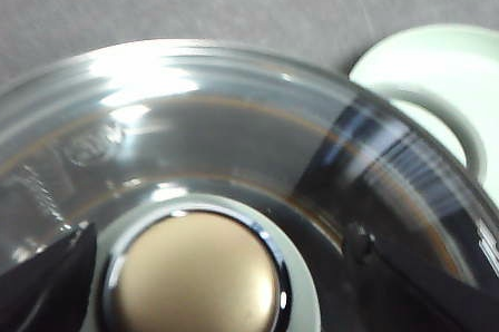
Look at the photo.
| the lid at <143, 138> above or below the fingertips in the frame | above |
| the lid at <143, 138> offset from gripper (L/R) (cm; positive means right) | -3.6 |
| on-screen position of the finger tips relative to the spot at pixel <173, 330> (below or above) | above |
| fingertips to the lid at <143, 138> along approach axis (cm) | 10.0 |
